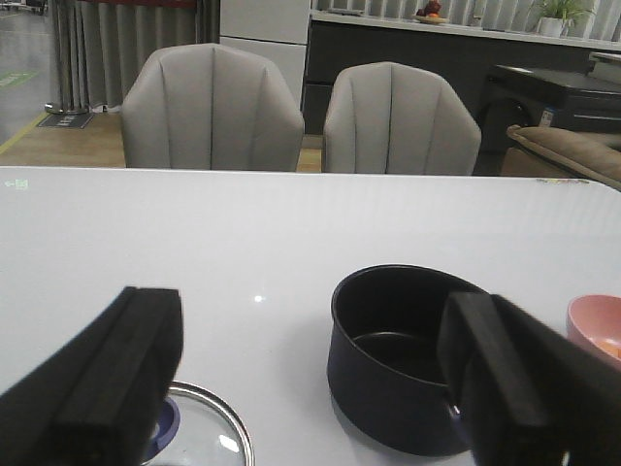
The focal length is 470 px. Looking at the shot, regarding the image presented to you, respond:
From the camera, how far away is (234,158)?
1.303 metres

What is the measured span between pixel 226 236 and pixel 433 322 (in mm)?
324

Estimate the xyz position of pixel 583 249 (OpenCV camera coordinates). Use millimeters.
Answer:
(438, 60, 772)

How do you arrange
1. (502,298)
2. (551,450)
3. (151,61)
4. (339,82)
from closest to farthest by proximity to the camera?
(551,450) < (502,298) < (151,61) < (339,82)

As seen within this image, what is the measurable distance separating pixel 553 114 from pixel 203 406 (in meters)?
1.732

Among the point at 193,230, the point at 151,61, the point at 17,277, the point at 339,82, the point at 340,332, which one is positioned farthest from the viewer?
the point at 339,82

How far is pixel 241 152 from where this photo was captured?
1297mm

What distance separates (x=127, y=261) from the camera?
60.0 centimetres

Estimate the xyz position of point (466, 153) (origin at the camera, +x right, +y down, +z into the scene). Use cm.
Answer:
(43.2, -16.1, 133.2)

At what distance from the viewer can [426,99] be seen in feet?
4.467

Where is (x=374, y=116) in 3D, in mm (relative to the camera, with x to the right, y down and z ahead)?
(177, -267, 1347)

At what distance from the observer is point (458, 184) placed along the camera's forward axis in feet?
3.223

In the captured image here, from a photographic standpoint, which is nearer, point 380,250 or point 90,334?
point 90,334

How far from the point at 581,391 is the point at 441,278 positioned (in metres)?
0.413

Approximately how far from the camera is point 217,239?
0.674m

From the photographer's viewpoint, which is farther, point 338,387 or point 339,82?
point 339,82

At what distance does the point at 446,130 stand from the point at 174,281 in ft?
3.280

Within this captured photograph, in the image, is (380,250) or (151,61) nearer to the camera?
(380,250)

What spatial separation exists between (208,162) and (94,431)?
1.273 metres

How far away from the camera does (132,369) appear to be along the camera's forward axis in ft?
0.252

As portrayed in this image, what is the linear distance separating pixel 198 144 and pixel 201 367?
0.906 meters

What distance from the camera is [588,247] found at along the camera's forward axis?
0.777 meters

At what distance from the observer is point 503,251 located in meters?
0.732
